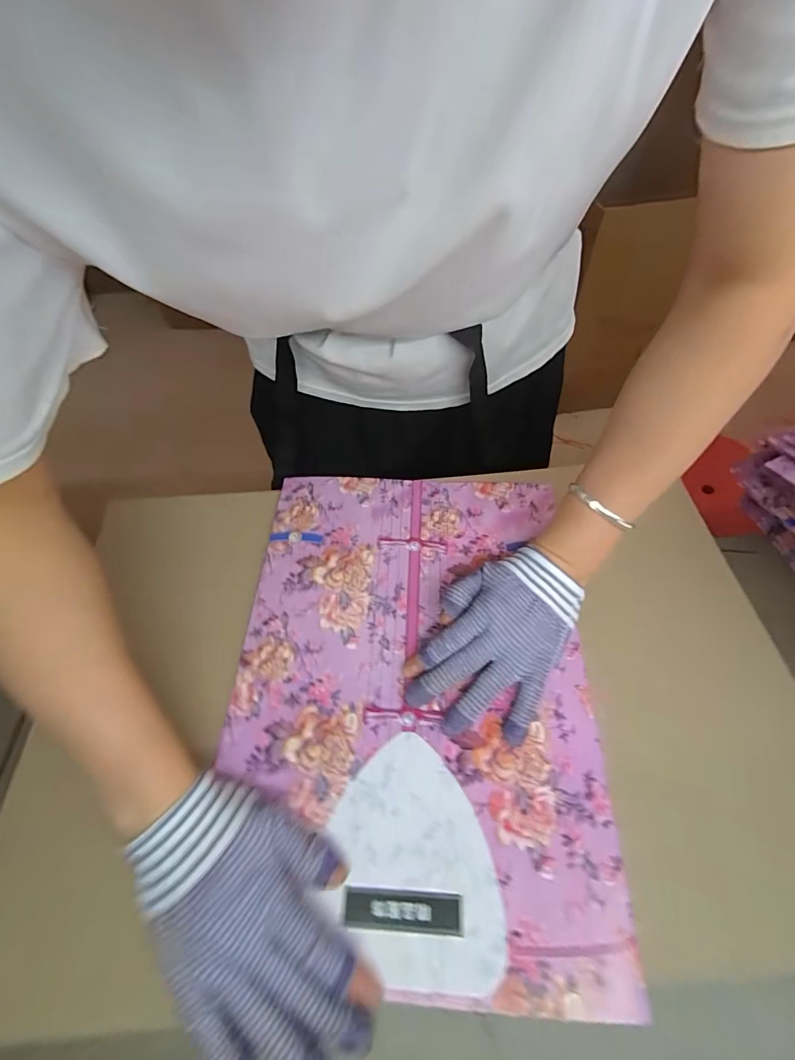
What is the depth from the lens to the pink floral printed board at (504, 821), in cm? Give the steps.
Edges: (352, 477), (448, 1009)
Real span across the line of sight ~ 44.1 cm
Span in pixels = sqrt((448 - 352)**2 + (1009 - 477)**2) = 541 px
Focal length ~ 440 px
Distance from the camera = focal length * real span / span in pixels = 440 * 44.1 / 541 = 35.9 cm
